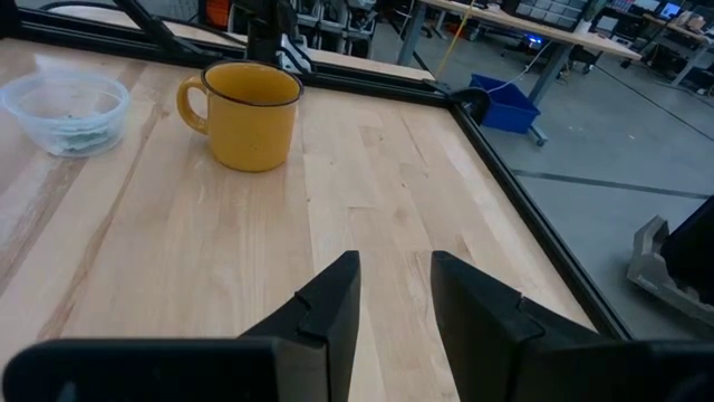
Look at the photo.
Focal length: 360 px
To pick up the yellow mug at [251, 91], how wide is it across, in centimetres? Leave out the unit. 14.4
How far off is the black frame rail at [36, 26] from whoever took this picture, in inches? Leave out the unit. 20.8
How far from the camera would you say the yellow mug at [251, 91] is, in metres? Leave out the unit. 0.453
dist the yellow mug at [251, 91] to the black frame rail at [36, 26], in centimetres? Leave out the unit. 36.8
